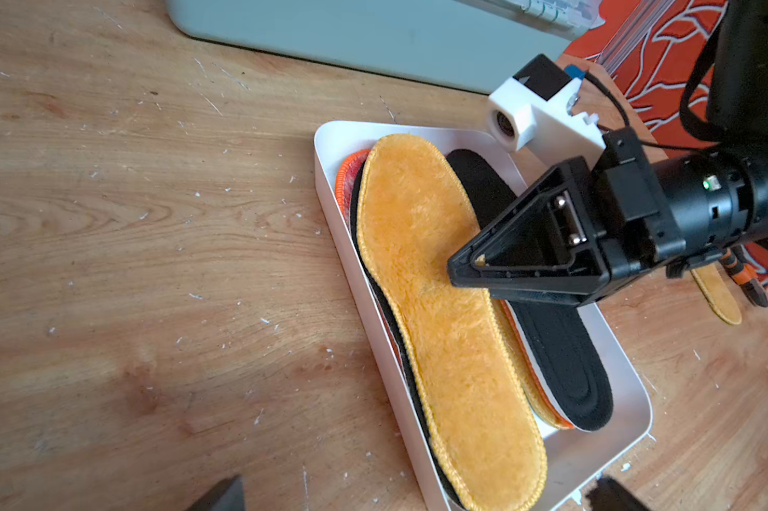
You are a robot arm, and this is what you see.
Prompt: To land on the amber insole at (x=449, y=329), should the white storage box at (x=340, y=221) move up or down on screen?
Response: Down

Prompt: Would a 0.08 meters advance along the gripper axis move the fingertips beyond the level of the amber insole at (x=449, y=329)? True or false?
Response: False

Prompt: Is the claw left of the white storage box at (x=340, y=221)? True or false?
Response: False

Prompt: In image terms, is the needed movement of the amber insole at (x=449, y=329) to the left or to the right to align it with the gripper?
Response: Left

